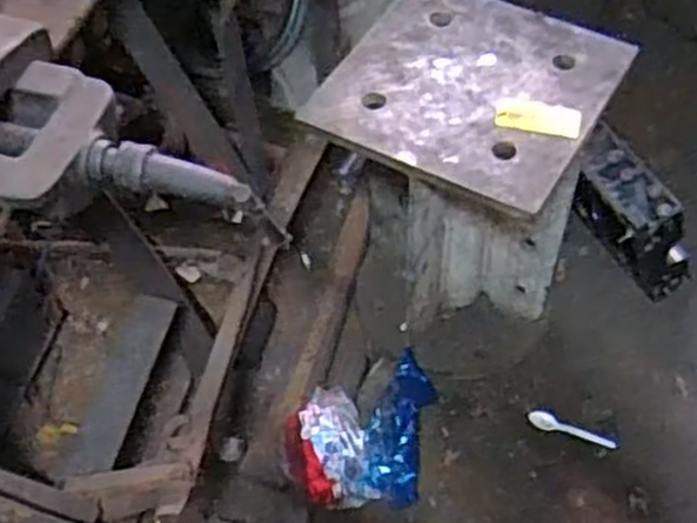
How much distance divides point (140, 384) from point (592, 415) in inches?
29.86

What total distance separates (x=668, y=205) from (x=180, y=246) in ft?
2.96

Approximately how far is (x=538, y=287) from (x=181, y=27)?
0.72 m

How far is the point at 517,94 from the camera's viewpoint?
4.033ft

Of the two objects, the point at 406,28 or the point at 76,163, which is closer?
the point at 76,163

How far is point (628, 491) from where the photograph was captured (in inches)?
53.83

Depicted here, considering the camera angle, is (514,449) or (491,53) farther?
(514,449)

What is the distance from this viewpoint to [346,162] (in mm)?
1841

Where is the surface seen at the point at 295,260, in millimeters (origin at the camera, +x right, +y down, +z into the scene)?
(-104, 0, 1735)

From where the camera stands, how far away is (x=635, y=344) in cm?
151.7

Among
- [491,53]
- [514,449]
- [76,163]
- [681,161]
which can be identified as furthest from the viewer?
[681,161]

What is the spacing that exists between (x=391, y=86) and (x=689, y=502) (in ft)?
2.62

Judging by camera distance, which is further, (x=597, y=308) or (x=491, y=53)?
(x=597, y=308)

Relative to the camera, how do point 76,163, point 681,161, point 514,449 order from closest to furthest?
point 76,163
point 514,449
point 681,161

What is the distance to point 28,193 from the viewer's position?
31.80 inches

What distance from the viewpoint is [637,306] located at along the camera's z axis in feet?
5.12

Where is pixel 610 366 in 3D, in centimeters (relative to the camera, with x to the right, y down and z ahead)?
(46.7, 18.6, 150.1)

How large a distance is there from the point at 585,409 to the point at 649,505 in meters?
0.20

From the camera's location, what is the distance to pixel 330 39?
1.74 metres

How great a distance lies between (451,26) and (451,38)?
0.083 feet

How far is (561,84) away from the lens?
1223mm

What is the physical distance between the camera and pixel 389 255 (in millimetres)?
1669

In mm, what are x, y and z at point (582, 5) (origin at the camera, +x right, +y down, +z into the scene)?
(561, -608, 2097)
